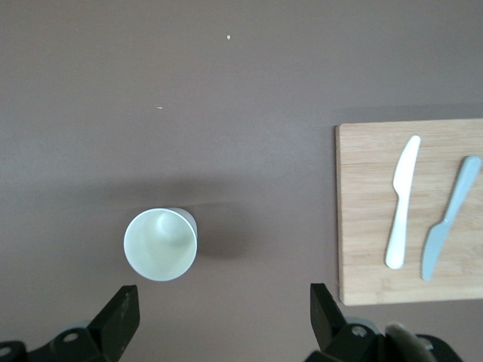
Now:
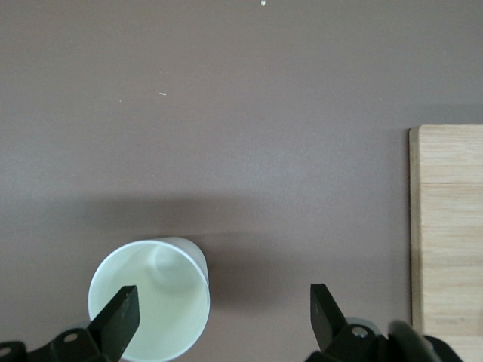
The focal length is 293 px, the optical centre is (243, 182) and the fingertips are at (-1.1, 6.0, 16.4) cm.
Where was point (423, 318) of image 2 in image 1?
[343, 255]
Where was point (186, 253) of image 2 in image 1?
[183, 217]
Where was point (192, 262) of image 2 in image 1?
[187, 223]
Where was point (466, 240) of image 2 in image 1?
[372, 202]
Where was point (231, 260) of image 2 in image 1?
[213, 221]
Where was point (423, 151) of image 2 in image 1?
[343, 142]
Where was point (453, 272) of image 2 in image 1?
[363, 224]
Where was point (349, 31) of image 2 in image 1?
[291, 57]
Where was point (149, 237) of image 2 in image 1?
[157, 207]
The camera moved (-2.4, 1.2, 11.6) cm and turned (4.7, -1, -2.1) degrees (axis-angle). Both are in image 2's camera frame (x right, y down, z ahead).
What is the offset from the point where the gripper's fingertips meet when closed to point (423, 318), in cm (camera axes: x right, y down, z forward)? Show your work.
Same point in image 1: (343, 255)
Lens distortion: small
Without the rotation = (343, 255) rotated by (-4.7, 1, 2.1) degrees = (348, 286)
Disparity in x = 348 - 423 = -75 px
Pixels from centre = 348 - 243 = 105 px
Depth = (focal length · move right - pixels from centre · move ahead) / disparity = (293 · (-2.4) - 105 · 11.6) / (-75) = (-703.2 - 1218) / (-75) = -1921.2 / (-75) = 25.6 cm
Right of the camera ≈ 15.9 cm
Down from the camera ≈ 12.1 cm
From the fingertips = (right, down, depth) - fingertips = (15.9, 12.1, 25.6) - (-1.1, 6.0, 16.4) = (17.0, 6.1, 9.2) cm
If I closed now, would that point be between the fingertips? no
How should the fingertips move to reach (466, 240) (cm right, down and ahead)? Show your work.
Same point in image 1: (372, 202)
Lens distortion: small
Without the rotation = (372, 202) rotated by (-4.7, 1, 2.1) degrees = (378, 232)
Disparity in x = 378 - 466 = -88 px
Pixels from centre = 378 - 243 = 135 px
Depth = (focal length · move right - pixels from centre · move ahead) / disparity = (293 · (-2.4) - 135 · 11.6) / (-88) = (-703.2 - 1566) / (-88) = -2269.2 / (-88) = 25.8 cm
Right of the camera ≈ 20.0 cm
Down from the camera ≈ 5.2 cm
From the fingertips = (right, down, depth) - fingertips = (20.0, 5.2, 25.8) - (-1.1, 6.0, 16.4) = (21.1, -0.8, 9.4) cm
If I closed now, would that point be between the fingertips? no
